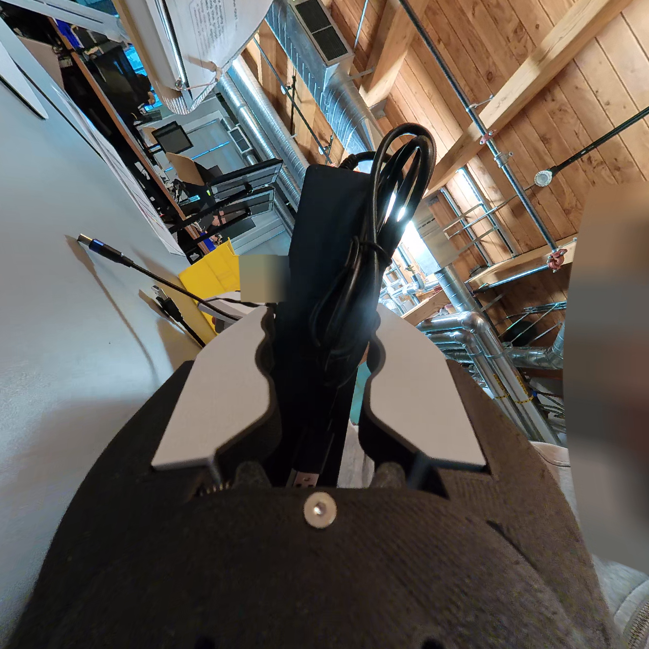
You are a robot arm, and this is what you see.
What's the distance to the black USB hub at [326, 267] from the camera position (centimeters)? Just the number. 11.9
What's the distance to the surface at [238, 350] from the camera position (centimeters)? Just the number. 9.5
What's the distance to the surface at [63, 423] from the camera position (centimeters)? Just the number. 9.4
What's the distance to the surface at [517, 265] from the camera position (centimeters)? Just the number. 258.3
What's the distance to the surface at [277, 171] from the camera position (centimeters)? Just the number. 121.3
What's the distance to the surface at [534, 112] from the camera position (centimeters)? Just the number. 216.0
